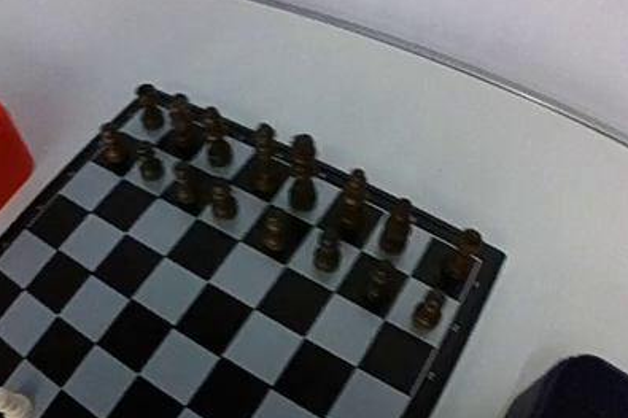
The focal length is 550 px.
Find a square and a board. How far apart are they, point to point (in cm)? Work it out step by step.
Square: pixel (178, 367), depth ≈ 27.9 cm
Board: pixel (242, 372), depth ≈ 27.8 cm
Gap in the image plane ≈ 3.4 cm
Depth gap = 27.9 - 27.8 = 0.1 cm
Straight-line distance = √(gap in the image plane² + depth gap²) = √(3.4² + 0.1²) = 3.4 cm
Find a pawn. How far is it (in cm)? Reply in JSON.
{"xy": [430, 309], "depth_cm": 27.8}
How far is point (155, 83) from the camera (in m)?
0.41
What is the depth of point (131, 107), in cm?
37.6
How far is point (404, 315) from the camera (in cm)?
29.6
